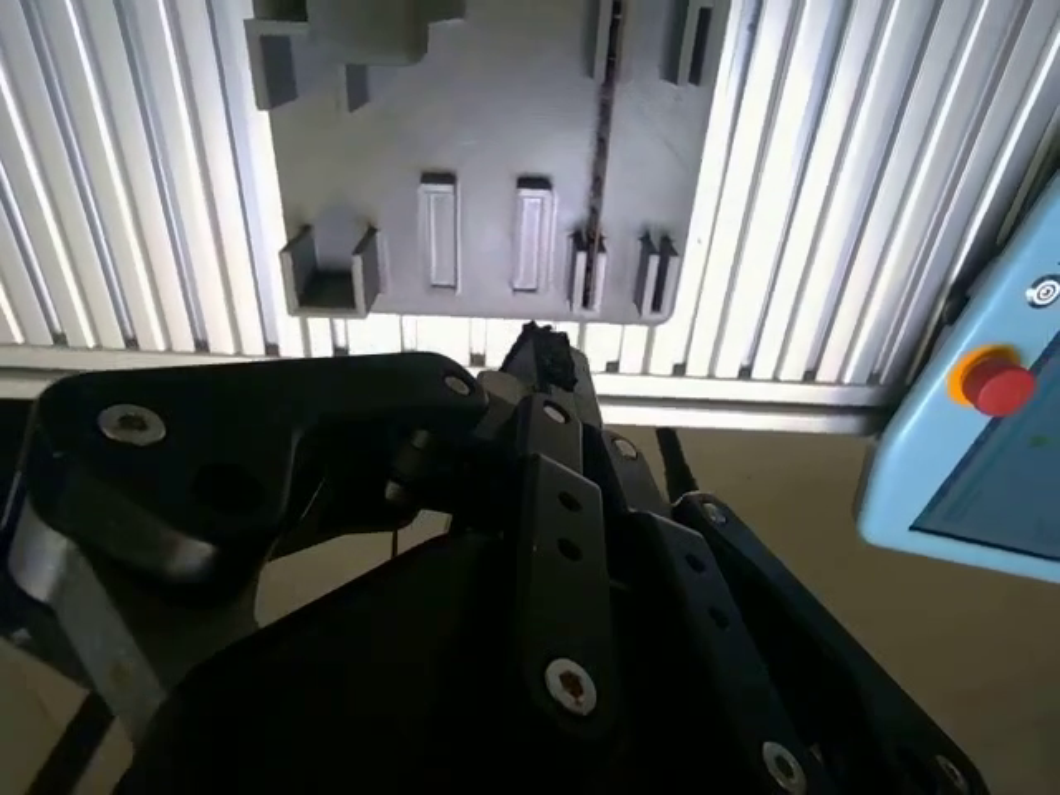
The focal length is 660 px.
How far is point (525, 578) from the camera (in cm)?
7.3
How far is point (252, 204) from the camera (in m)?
0.332
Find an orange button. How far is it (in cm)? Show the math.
Pixel: (996, 385)
Edge pixels: (975, 362), (1020, 406)
Span in the image = sqrt((1020 - 975)^2 + (406 - 362)^2) = 63 px
Real span: about 3.1 cm
Distance = focal length * real span / span in the image = 660 * 3.1 / 63 = 32.5 cm
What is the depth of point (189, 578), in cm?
6.5
